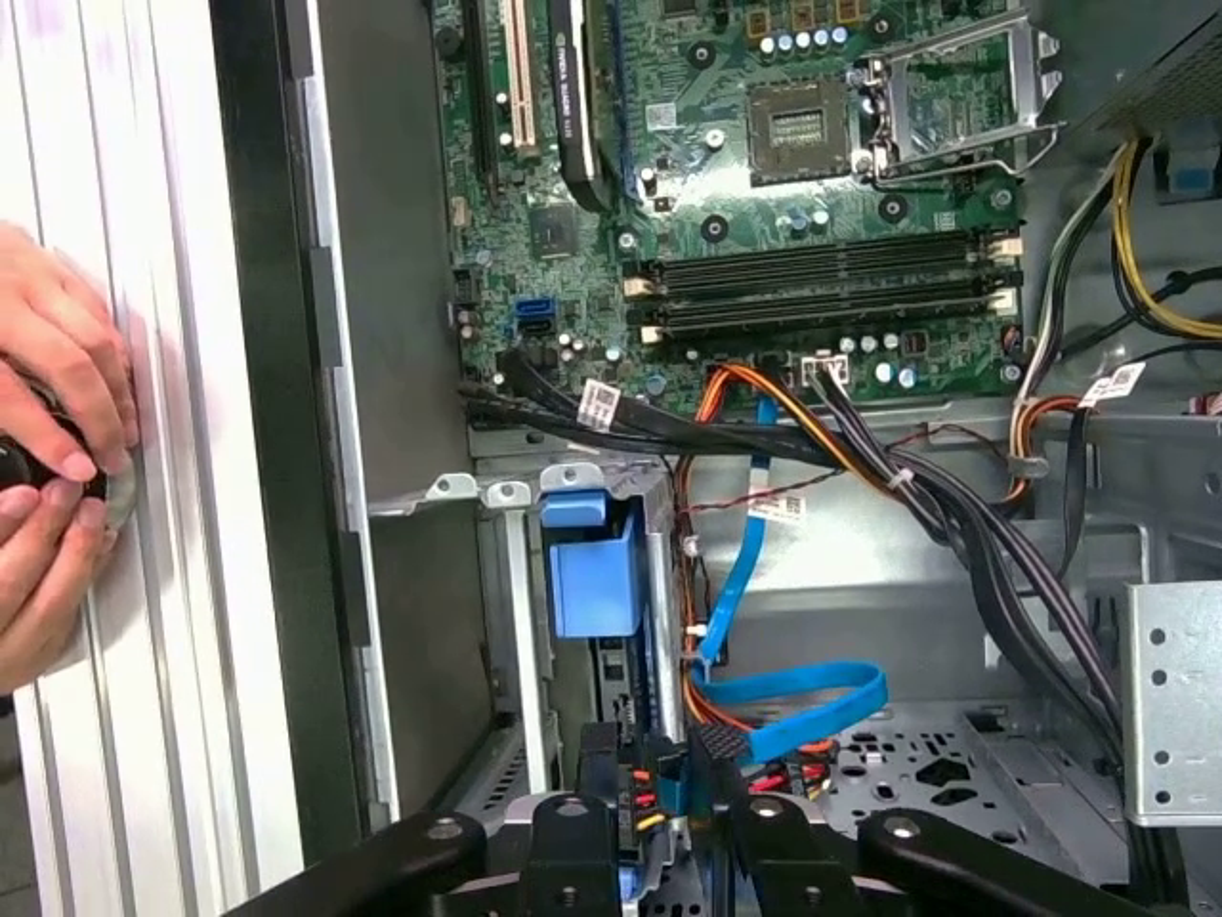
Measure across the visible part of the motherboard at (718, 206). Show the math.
Real span: about 24.7 cm
Endpoints: (449, 206), (1020, 206)
Span in pixels = 1020 - 449 = 571 px
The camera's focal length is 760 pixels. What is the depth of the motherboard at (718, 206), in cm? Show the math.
Distance = focal length * real span / span in pixels = 760 * 24.7 / 571 = 32.9 cm
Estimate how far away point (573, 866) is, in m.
0.10
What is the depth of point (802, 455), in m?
0.28
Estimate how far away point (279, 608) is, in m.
0.20
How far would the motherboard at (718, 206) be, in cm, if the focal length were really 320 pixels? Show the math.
Distance = focal length * real span / span in pixels = 320 * 24.7 / 571 = 13.8 cm
